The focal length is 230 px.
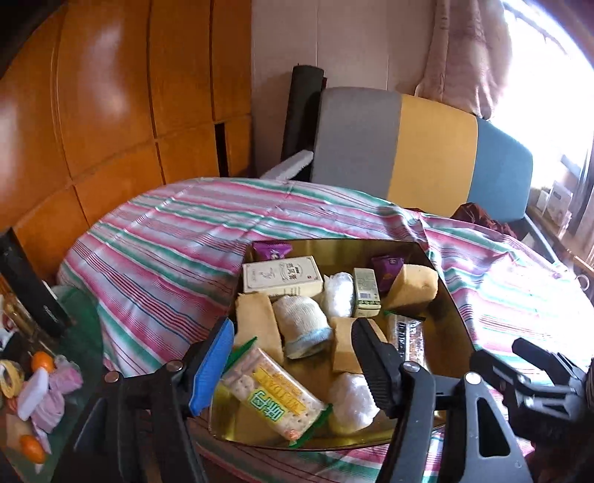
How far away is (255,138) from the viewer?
4.536 ft

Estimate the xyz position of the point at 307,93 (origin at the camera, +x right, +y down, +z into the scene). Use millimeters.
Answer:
(81, -873, 974)

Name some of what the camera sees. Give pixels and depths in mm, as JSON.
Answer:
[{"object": "gold tin", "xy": [447, 328], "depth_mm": 249}, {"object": "pink-green striped sheet", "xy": [178, 238], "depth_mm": 459}, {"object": "cracker packet", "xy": [271, 394], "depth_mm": 183}]

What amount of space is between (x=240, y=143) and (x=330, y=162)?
0.59 m

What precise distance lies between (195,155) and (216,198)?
1.872ft

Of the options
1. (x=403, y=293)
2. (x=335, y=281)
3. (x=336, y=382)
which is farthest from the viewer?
(x=335, y=281)

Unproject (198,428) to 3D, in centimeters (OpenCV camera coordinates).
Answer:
(-10.3, 18.6, 18.5)

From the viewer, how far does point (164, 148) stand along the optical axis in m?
0.78

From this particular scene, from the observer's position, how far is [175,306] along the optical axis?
0.32 metres

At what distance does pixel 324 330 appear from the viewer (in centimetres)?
24.3

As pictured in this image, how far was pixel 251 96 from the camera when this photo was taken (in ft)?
3.96

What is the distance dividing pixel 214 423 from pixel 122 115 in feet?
3.08

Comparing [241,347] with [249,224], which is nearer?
[241,347]

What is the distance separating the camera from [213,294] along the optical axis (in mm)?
340

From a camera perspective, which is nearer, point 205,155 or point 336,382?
point 336,382

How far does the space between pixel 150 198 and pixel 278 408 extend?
0.73 m

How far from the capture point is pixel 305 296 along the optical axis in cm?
28.3

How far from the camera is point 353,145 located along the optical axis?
0.95 metres
